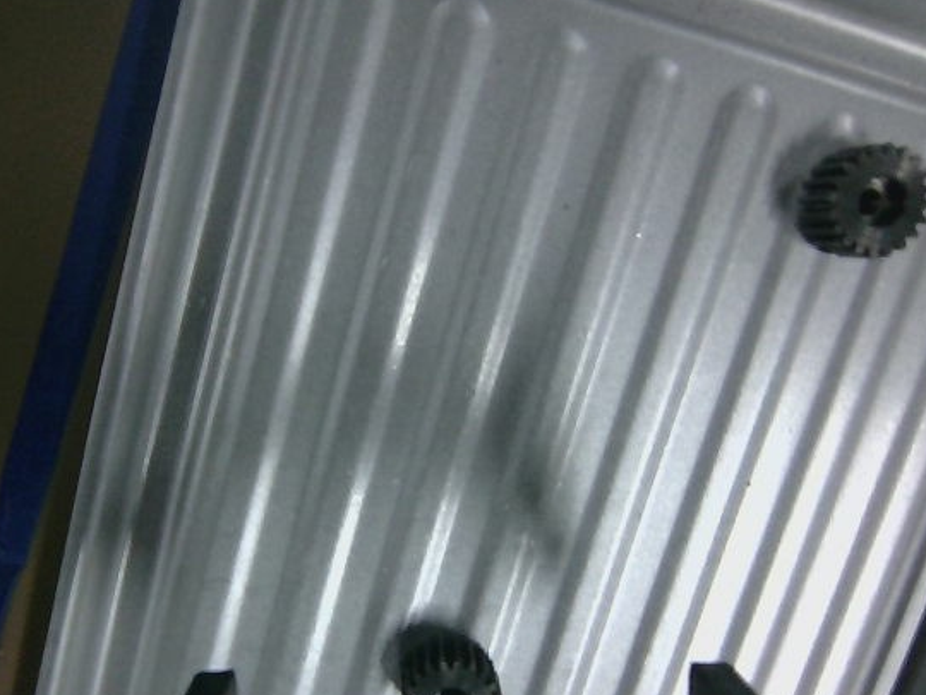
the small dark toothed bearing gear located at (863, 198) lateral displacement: 8 centimeters right.
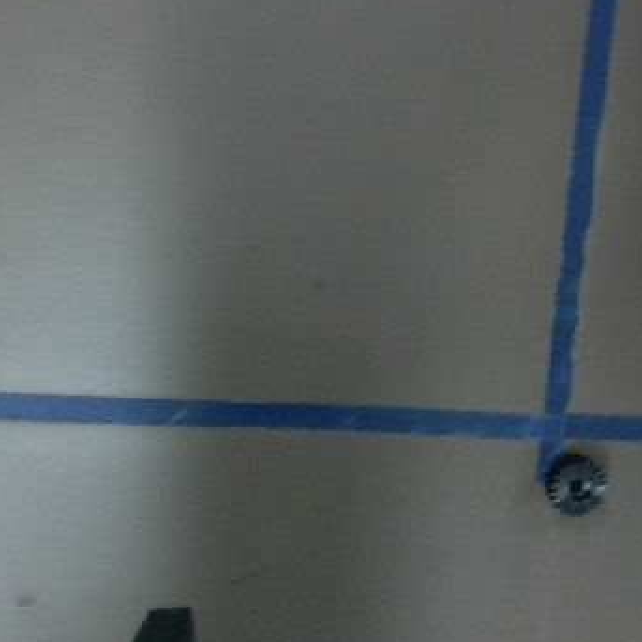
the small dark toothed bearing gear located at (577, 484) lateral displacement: 6 centimeters right.
